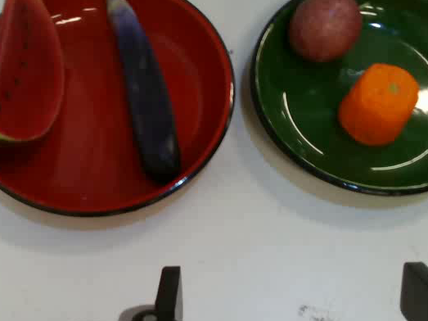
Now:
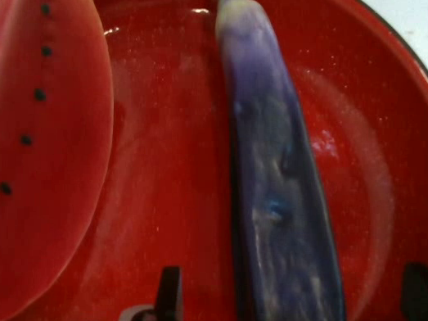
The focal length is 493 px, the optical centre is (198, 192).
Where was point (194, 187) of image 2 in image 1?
[109, 94]
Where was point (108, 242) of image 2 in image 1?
[68, 124]
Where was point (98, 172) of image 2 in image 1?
[58, 88]
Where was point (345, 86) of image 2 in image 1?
[177, 35]
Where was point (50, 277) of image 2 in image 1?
[40, 129]
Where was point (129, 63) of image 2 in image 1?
[70, 41]
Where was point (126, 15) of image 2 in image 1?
[65, 18]
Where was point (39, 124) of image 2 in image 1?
[27, 57]
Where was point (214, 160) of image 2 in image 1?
[118, 80]
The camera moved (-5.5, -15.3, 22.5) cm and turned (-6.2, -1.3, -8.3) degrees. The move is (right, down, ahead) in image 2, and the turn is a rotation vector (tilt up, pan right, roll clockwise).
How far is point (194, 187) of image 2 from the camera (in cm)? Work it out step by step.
Match in image 1: (109, 94)
Lens distortion: small
Without the rotation = (109, 94) rotated by (6.2, 1.3, 8.3) degrees = (137, 26)
Shift in y = 26 - 187 = -161 px
Pixels from centre = 26 - 192 = -166 px
Depth = (focal length × move down - pixels from centre × move ahead) / shift = (493 × (-15.3) - (-166) × 22.5) / (-161) = (-7542.9 - (-3735)) / (-161) = -3807.9 / (-161) = 23.7 cm
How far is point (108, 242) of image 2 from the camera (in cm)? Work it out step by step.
Match in image 1: (68, 124)
Lens distortion: small
Without the rotation = (68, 124) rotated by (6.2, 1.3, 8.3) degrees = (92, 52)
Shift in y = 52 - 242 = -190 px
Pixels from centre = 52 - 192 = -140 px
Depth = (focal length × move down - pixels from centre × move ahead) / shift = (493 × (-15.3) - (-140) × 22.5) / (-190) = (-7542.9 - (-3150)) / (-190) = -4392.9 / (-190) = 23.1 cm
